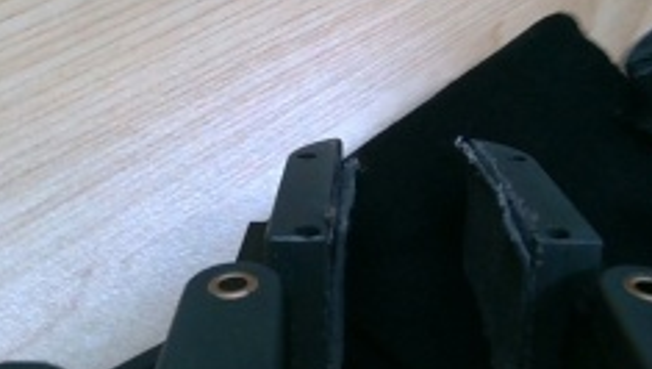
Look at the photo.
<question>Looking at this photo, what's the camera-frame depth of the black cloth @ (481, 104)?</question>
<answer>It's about 160 millimetres away.</answer>
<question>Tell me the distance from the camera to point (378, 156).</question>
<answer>I'd say 135 millimetres.</answer>
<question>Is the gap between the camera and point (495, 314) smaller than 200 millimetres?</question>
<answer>yes</answer>
